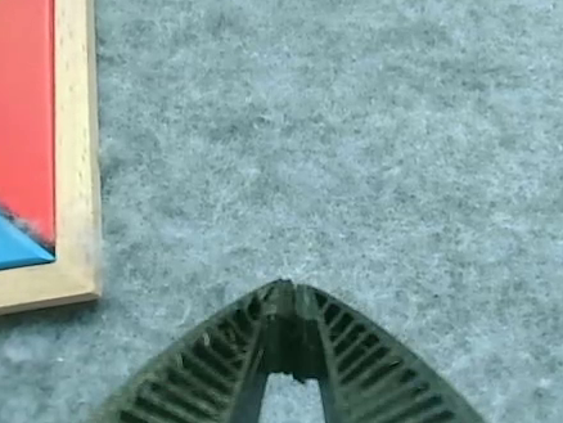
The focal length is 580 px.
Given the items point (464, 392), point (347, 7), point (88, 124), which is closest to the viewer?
point (464, 392)

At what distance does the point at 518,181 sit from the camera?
168 millimetres

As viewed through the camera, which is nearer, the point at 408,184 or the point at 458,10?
the point at 408,184

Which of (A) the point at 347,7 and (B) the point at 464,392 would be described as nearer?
(B) the point at 464,392

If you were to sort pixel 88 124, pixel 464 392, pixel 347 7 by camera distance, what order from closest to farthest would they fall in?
pixel 464 392, pixel 88 124, pixel 347 7

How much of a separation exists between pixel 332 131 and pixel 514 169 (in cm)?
5.6

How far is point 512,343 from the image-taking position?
15.3 centimetres

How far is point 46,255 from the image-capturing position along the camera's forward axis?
6.12 inches

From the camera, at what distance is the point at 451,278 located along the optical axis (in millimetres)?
159

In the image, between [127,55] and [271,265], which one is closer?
[271,265]

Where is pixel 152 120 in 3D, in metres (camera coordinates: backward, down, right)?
(-0.178, -0.028, -0.039)

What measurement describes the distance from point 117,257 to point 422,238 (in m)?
0.085

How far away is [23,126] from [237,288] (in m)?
0.074

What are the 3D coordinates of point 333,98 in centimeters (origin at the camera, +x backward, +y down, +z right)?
(-17.9, -3.5, 1.6)

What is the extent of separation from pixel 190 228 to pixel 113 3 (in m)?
0.083

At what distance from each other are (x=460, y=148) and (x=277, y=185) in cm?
5.7

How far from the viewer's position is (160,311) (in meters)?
0.158

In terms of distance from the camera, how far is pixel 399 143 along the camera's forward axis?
17.3cm

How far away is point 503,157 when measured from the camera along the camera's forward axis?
17.1 cm

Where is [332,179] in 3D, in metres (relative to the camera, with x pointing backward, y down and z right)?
(-0.170, -0.009, 0.015)

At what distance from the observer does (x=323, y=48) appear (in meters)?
0.185

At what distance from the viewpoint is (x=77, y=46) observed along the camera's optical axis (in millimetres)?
177

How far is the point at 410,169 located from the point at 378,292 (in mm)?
39
